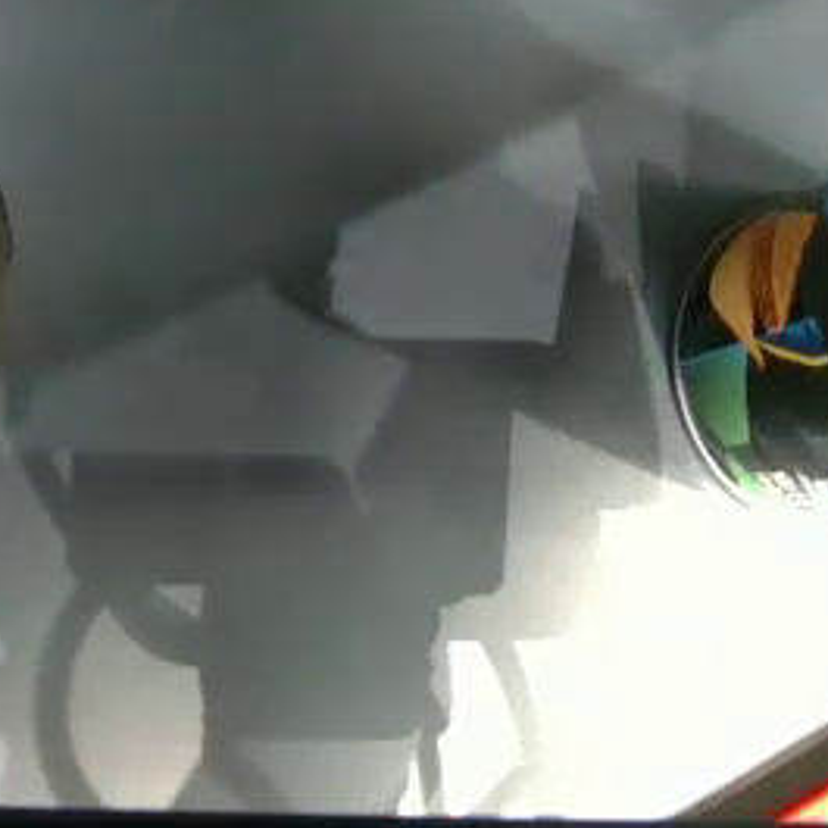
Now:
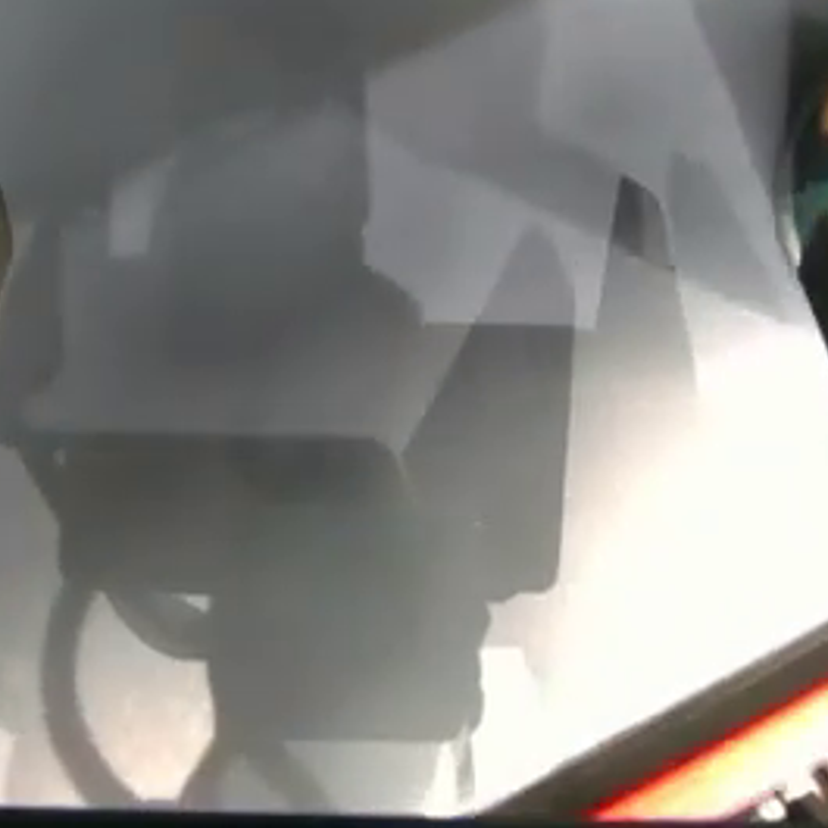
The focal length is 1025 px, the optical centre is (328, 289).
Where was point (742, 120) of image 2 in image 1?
[641, 282]
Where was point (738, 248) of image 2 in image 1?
[635, 400]
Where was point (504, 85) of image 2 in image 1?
[423, 247]
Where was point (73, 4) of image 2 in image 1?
[26, 163]
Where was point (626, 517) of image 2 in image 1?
[525, 656]
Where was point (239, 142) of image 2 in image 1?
[176, 296]
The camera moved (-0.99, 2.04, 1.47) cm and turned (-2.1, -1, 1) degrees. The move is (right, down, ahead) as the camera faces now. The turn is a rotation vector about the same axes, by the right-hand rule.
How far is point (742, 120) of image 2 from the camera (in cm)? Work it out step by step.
In image 1: (641, 282)
Lens distortion: small
Without the rotation = (641, 282) rotated by (2.1, 1, -1) degrees = (660, 239)
Parallax in y = 239 - 120 = 119 px
Pixels from centre = 239 - 289 = -50 px
Depth = (focal length * move down - pixels from centre * move ahead) / parallax = (1025 * 2.04 - (-50) * 1.47) / 119 = (2091 - (-73.5)) / 119 = 2164.5 / 119 = 18.2 cm
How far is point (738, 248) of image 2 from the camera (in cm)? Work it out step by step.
In image 1: (635, 400)
Lens distortion: small
Without the rotation = (635, 400) rotated by (2.1, 1, -1) degrees = (655, 357)
Parallax in y = 357 - 248 = 109 px
Pixels from centre = 357 - 289 = 68 px
Depth = (focal length * move down - pixels from centre * move ahead) / parallax = (1025 * 2.04 - 68 * 1.47) / 109 = (2091 - 99.96) / 109 = 1991.04 / 109 = 18.3 cm
